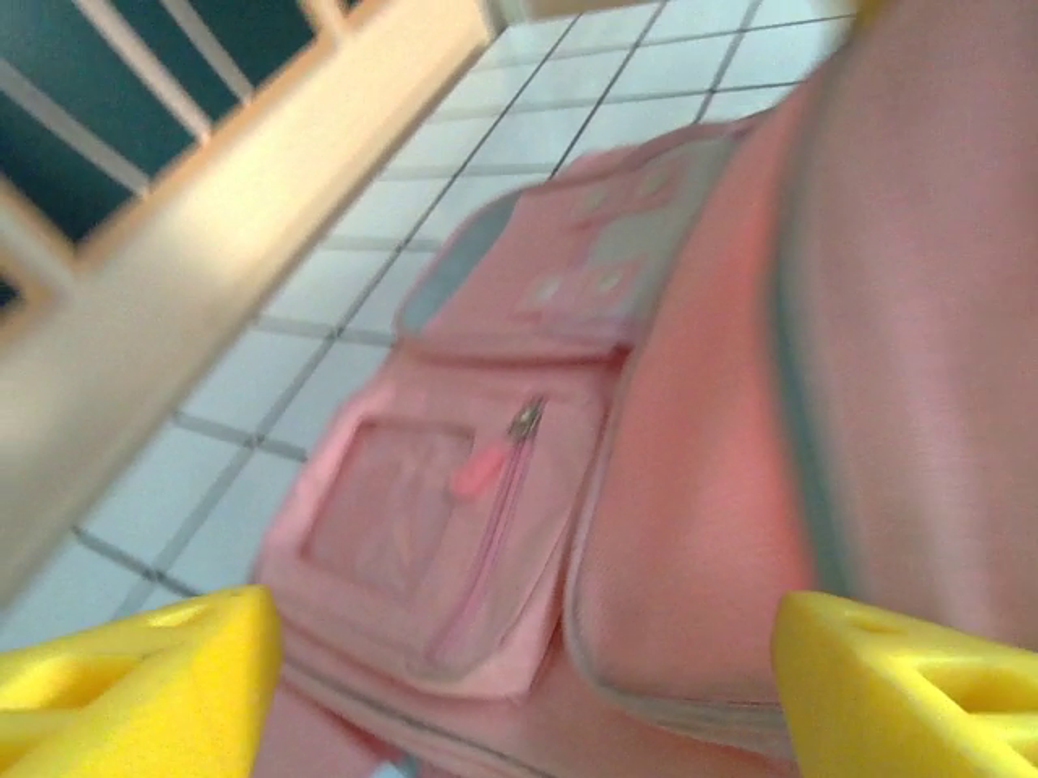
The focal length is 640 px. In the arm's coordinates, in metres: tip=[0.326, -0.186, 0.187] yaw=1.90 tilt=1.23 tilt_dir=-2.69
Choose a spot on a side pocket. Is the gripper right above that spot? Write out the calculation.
Side pocket: pixel (438, 535)
Where the gripper would land: below the picture
Offset right in the picture ~ -0.068 m
Offset up in the picture ~ 0.086 m
Picture right, in the arm's axes = (cos(yaw), sin(yaw)) = (cos(1.90), sin(1.90)) = (-0.323, 0.946)
Picture up, in the arm's axes = (-sin(yaw), cos(yaw)) = (-0.946, -0.323)
Move = offset right * picture right + offset up * picture up = -0.068 * (-0.323, 0.946) + 0.086 * (-0.946, -0.323) = (-0.059, -0.092) m
Goal = tip + move = (0.326, -0.186) + (-0.059, -0.092) = (0.267, -0.278) m
Distance to move = sqrt((-0.059)**2 + (-0.092)**2) = 0.109 m
Lined up (within 0.02 m)? 0.109 >= 0.02, so no
